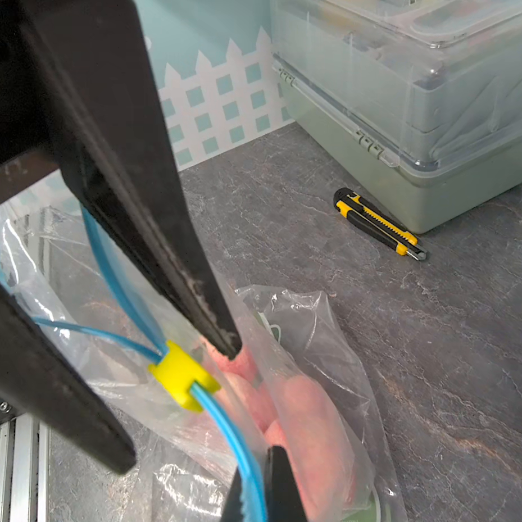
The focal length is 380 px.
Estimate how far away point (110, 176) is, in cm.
7.9
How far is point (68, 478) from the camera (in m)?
0.371
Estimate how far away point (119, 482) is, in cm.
36.5
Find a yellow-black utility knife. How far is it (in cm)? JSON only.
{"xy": [361, 214], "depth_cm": 54.8}
